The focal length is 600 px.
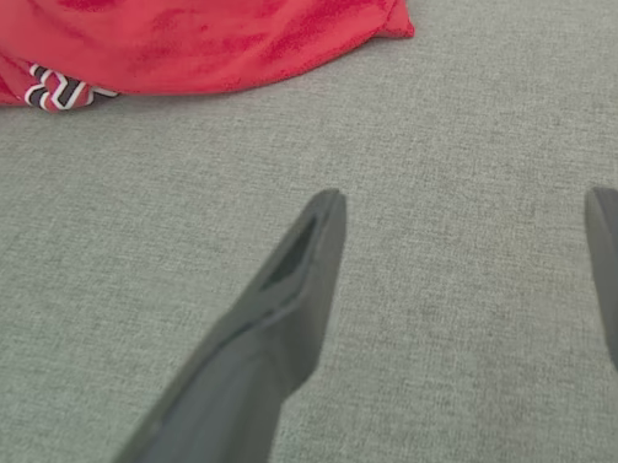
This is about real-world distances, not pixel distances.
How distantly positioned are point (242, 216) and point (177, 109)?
7.5 centimetres

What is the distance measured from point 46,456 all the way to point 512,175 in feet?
0.608

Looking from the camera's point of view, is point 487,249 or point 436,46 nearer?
point 487,249

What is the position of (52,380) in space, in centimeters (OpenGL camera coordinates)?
(-8.1, -4.7, -21.8)

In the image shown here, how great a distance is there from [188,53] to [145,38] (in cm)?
1.8

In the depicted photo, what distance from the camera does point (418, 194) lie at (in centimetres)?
23.6

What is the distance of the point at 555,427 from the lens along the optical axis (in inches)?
6.91

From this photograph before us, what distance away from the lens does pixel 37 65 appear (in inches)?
11.36

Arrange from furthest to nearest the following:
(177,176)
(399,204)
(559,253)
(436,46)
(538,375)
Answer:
(436,46), (177,176), (399,204), (559,253), (538,375)

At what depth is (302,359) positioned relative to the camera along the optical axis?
0.294 feet

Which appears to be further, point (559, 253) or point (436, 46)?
point (436, 46)

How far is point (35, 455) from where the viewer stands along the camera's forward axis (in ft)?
0.674

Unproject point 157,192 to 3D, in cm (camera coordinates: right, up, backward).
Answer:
(-5.9, 1.6, -25.9)

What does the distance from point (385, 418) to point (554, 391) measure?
0.054 m

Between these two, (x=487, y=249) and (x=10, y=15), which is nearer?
(x=487, y=249)

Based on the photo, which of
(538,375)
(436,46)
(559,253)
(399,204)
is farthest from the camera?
(436,46)

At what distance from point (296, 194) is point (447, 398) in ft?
0.334

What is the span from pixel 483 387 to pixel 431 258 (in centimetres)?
5.1

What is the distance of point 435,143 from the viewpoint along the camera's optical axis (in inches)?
9.89

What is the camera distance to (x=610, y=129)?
0.239 m

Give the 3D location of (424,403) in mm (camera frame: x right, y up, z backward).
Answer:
(36, -54, -189)

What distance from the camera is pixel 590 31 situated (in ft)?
0.963

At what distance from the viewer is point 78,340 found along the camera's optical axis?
22.5 cm
